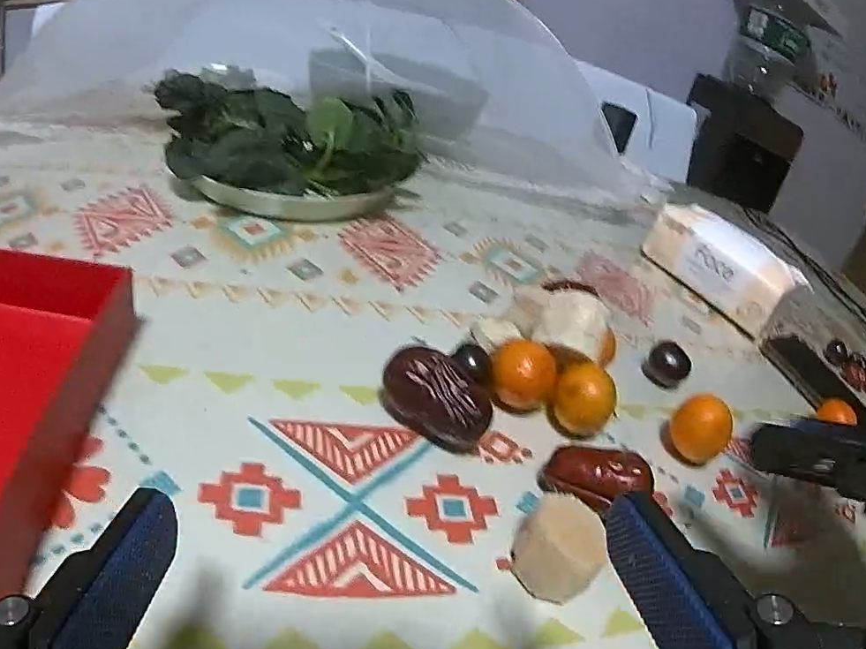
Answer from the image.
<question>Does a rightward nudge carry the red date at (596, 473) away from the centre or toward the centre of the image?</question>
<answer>Away from the centre.</answer>
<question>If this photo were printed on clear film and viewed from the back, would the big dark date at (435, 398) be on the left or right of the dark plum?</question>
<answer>Right.</answer>
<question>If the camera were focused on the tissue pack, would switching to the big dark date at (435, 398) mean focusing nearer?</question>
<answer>Yes.</answer>
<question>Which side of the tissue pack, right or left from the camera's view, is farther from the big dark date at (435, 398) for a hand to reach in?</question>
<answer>Right.</answer>
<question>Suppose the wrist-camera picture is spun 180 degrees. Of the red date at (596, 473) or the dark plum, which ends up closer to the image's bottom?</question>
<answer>The dark plum.</answer>
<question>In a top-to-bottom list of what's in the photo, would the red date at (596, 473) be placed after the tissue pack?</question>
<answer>Yes.</answer>
